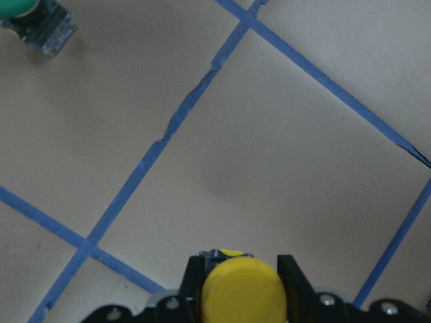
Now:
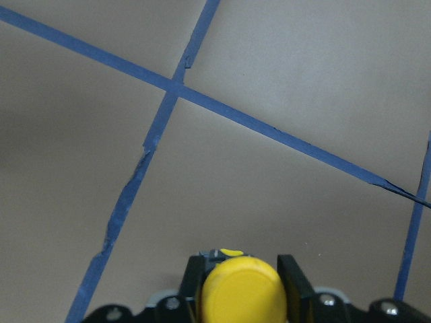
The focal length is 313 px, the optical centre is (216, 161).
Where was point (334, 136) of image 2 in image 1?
[377, 95]
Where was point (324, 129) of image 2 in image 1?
[370, 87]
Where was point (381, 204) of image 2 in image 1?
[402, 165]
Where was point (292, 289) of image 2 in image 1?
on the gripper
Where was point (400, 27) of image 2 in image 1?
out of view
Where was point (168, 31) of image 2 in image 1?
out of view
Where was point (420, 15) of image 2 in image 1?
out of view
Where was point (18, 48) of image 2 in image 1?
out of view
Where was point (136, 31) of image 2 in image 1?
out of view
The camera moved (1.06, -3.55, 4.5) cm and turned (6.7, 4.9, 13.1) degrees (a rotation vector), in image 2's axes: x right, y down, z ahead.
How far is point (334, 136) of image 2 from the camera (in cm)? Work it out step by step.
Match in image 1: (377, 95)
Lens distortion: small
With the camera's turn undone = (377, 95) rotated by (-6.7, -4.9, -13.1) degrees = (328, 104)
Shift in y = 104 - 136 = -32 px
Pixels from centre = 104 - 161 = -57 px
Depth = (focal length * move down - pixels from centre * move ahead) / shift = (313 * (-3.55) - (-57) * 4.5) / (-32) = (-1111.15 - (-256.5)) / (-32) = -854.65 / (-32) = 26.7 cm
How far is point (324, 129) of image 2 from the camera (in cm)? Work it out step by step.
Match in image 1: (370, 87)
Lens distortion: small
With the camera's turn undone = (370, 87) rotated by (-6.7, -4.9, -13.1) degrees = (320, 99)
Shift in y = 99 - 129 = -30 px
Pixels from centre = 99 - 161 = -62 px
Depth = (focal length * move down - pixels from centre * move ahead) / shift = (313 * (-3.55) - (-62) * 4.5) / (-30) = (-1111.15 - (-279)) / (-30) = -832.15 / (-30) = 27.7 cm
